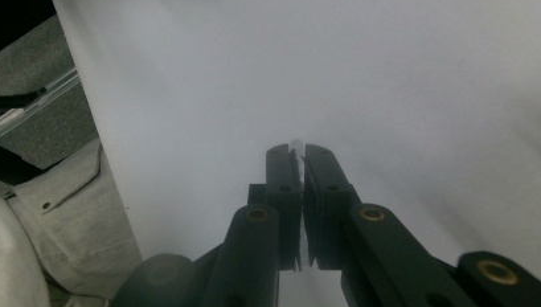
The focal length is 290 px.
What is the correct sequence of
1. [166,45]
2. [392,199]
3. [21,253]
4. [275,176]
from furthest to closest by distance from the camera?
[21,253], [166,45], [392,199], [275,176]

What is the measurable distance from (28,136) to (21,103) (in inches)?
5.43

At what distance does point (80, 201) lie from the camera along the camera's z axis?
335mm

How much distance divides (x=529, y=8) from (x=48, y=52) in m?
1.650

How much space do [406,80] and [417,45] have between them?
2.8 cm

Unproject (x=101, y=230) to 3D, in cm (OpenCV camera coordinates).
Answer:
(-19.6, 9.0, 33.4)

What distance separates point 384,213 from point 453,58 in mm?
168

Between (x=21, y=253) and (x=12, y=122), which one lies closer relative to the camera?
(x=21, y=253)

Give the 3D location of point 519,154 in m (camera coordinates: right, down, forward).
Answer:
(0.140, 0.000, 0.160)

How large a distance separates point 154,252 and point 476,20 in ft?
0.870

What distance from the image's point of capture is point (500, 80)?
0.575ft

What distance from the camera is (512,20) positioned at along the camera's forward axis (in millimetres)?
186

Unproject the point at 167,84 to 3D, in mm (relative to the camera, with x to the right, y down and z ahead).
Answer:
(-83, -56, 231)

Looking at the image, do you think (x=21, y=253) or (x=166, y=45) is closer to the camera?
(x=166, y=45)

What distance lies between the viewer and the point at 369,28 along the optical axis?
0.682 feet

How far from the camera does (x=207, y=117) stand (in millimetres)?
212

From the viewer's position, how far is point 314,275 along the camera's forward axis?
0.162 metres

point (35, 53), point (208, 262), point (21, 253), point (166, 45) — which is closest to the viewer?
point (208, 262)

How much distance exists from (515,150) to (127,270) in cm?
39.5

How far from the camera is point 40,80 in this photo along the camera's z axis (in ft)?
4.074

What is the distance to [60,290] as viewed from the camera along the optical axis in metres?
0.341

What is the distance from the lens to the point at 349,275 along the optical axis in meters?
0.070

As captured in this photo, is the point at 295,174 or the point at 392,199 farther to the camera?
the point at 392,199
